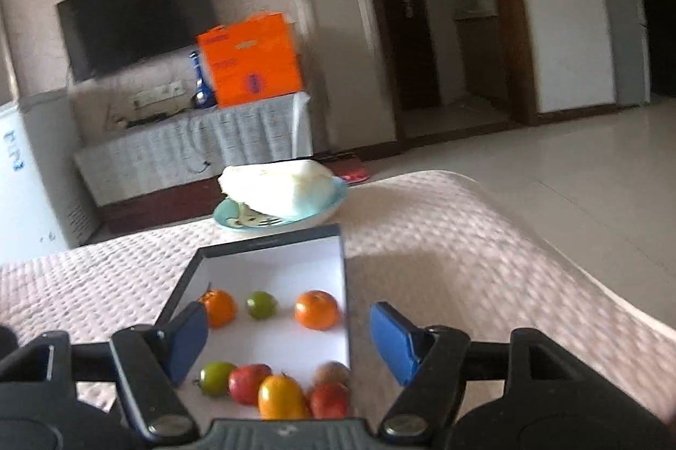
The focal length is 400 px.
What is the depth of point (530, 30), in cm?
204.3
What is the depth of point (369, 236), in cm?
50.5
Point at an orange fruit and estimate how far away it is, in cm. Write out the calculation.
Pixel: (317, 309)
Edge pixels: (294, 310), (339, 310)
Span in the image = 339 - 294 = 45 px
True span ≈ 4.0 cm
Depth = focal length × true span / span in the image = 400 × 4.0 / 45 = 35.6 cm
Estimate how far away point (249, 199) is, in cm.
60.5
